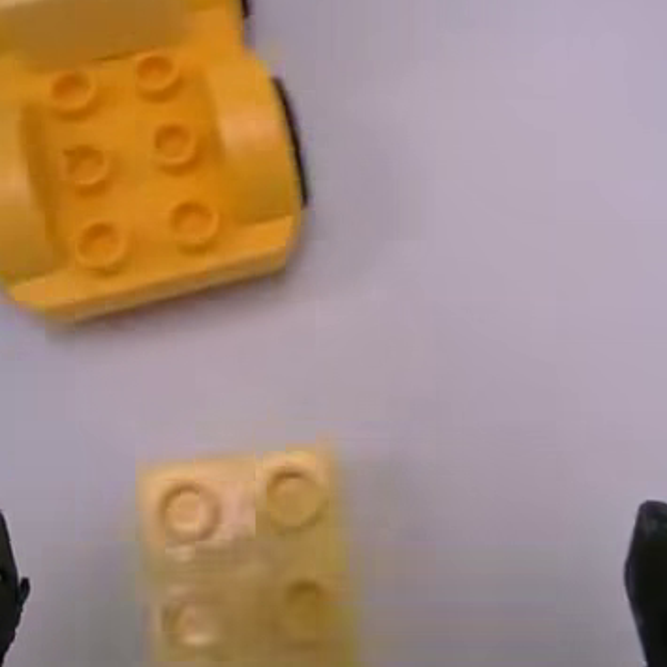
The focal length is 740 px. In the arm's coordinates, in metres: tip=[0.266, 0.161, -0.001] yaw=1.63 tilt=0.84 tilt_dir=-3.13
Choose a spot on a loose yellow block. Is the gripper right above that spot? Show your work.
Loose yellow block: pixel (254, 589)
Where the gripper would land: (318, 553)
Gap right in the image ≈ -0.010 m
Gap up in the image ≈ -0.005 m
Image right, in the arm's axes = (cos(yaw), sin(yaw)) = (cos(1.63), sin(1.63)) = (-0.059, 0.998)
Image up, in the arm's axes = (-sin(yaw), cos(yaw)) = (-0.998, -0.059)
Move = gap right * image right + gap up * image up = -0.010 * (-0.059, 0.998) + (-0.005) * (-0.998, -0.059) = (0.006, -0.010) m
Goal = tip + move = (0.266, 0.161) + (0.006, -0.010) = (0.272, 0.151) m
Length of the move = sqrt(0.006^2 + (-0.010)^2) = 0.012 m
Lined up (within 0.02 m)? 0.012 < 0.02, so yes
